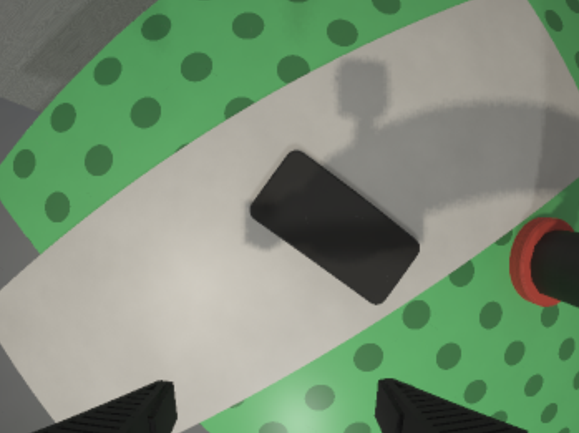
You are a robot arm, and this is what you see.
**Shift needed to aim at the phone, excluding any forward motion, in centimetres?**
right by 5.0 centimetres and up by 5.3 centimetres

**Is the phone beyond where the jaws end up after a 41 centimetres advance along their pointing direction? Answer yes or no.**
no

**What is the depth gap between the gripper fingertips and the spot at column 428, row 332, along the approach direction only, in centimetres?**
approximately 19.7 centimetres

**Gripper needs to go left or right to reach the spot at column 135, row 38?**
left

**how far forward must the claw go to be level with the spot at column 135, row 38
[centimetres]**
approximately 19.5 centimetres

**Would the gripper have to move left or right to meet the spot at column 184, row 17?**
left

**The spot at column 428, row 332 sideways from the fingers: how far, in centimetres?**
right by 14.5 centimetres

